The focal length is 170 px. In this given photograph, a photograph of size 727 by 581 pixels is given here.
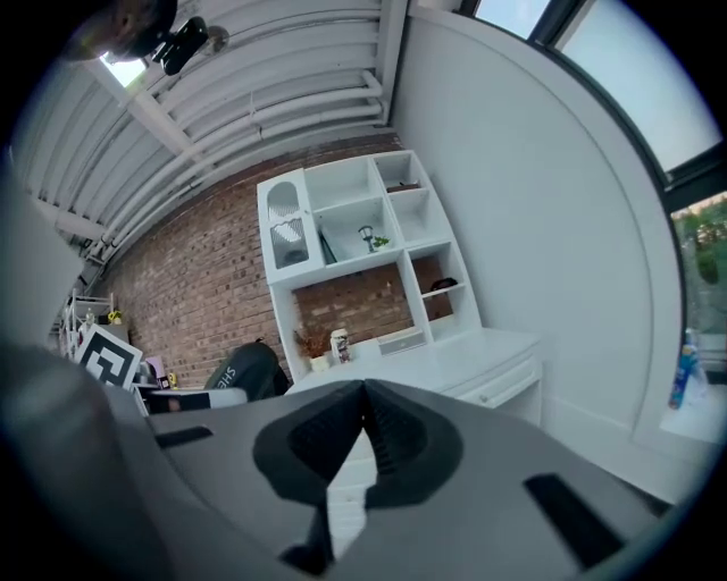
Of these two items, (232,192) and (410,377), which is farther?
(232,192)

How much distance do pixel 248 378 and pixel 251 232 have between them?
129.7 centimetres

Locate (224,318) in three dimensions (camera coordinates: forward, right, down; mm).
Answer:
(1042, -1035, 201)

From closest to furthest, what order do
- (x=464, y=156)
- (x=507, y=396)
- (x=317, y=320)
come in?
(x=507, y=396) < (x=464, y=156) < (x=317, y=320)

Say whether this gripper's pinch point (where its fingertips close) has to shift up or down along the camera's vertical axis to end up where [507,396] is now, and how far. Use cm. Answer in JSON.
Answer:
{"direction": "down", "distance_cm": 28.9}

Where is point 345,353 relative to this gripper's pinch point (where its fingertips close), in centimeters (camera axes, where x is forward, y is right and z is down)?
(77.7, -9.9, 28.2)

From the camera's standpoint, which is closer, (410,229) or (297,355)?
(297,355)

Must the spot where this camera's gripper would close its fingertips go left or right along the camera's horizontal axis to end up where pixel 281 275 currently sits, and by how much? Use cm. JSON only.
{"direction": "left", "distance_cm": 40.3}

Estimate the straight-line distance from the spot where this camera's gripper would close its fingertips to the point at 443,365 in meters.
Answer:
0.564

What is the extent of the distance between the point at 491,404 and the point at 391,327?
2.397ft

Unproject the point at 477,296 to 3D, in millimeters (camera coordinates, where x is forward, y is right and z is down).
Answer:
(863, 627, 32)

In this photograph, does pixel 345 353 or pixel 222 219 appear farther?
pixel 222 219

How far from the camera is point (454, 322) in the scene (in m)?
1.003

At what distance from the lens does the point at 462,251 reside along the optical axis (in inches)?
35.59

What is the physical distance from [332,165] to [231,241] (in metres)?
0.946

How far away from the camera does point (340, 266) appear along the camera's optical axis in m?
0.835

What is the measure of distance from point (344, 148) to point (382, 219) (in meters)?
0.897

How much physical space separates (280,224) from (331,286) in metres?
0.488

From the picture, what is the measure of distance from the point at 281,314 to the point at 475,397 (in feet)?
2.856

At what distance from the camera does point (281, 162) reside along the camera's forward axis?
1199 mm

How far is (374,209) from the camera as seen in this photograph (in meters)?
0.956

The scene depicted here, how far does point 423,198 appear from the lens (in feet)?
3.106

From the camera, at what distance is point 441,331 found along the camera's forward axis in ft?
3.032

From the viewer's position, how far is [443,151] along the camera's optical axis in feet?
2.598

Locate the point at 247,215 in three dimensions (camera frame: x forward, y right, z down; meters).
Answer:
(1.130, -0.933, -0.599)

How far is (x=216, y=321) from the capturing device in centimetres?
103.7

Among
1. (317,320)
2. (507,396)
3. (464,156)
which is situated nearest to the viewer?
(507,396)
